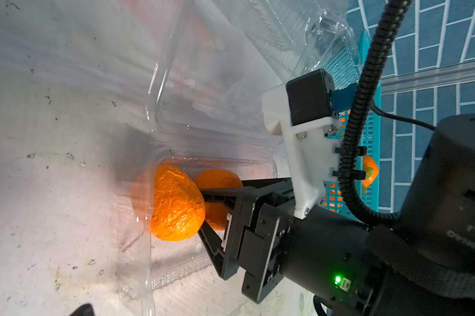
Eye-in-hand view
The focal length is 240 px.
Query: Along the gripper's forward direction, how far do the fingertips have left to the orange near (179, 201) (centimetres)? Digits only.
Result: 7.3
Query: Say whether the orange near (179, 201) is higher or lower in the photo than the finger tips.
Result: higher
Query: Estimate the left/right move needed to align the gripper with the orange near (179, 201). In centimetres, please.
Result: 2.4 to the left
